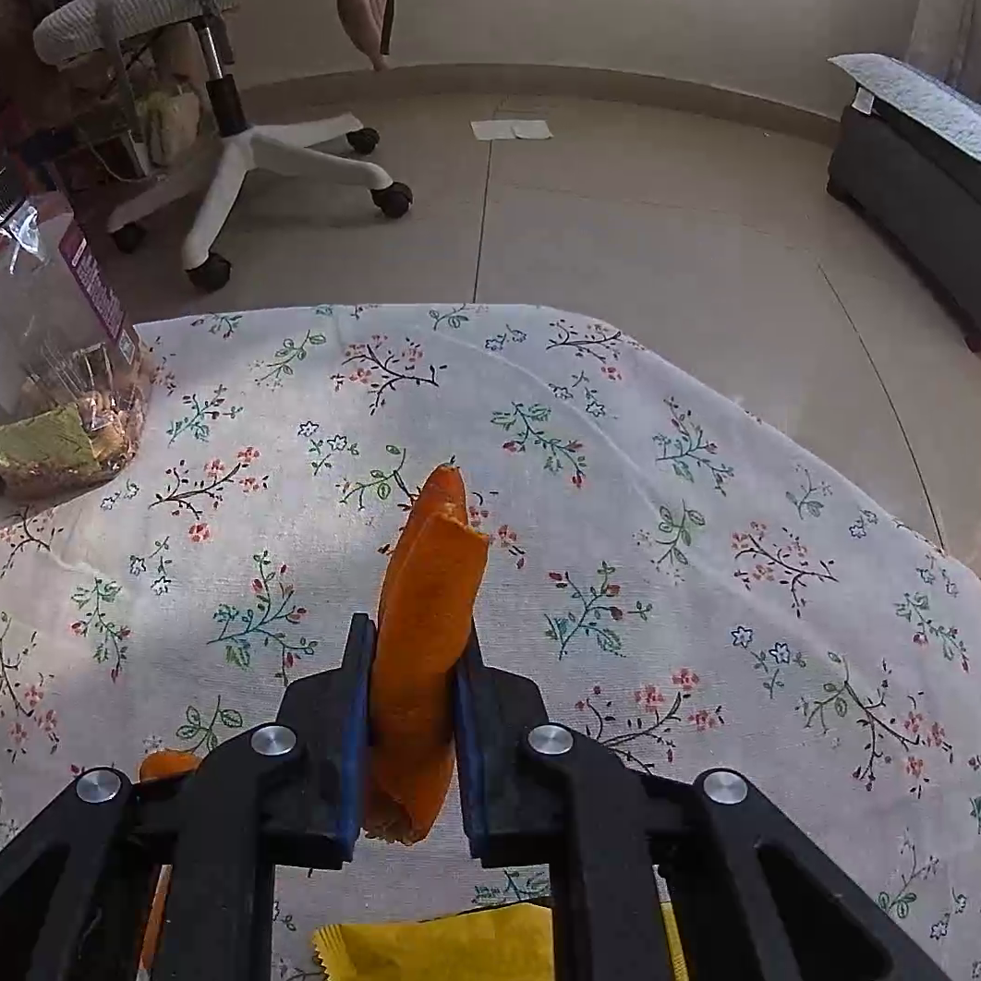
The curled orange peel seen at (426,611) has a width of 1.5 cm.
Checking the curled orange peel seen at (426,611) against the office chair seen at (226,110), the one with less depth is the curled orange peel.
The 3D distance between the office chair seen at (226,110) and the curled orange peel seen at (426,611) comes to 100.4 cm.
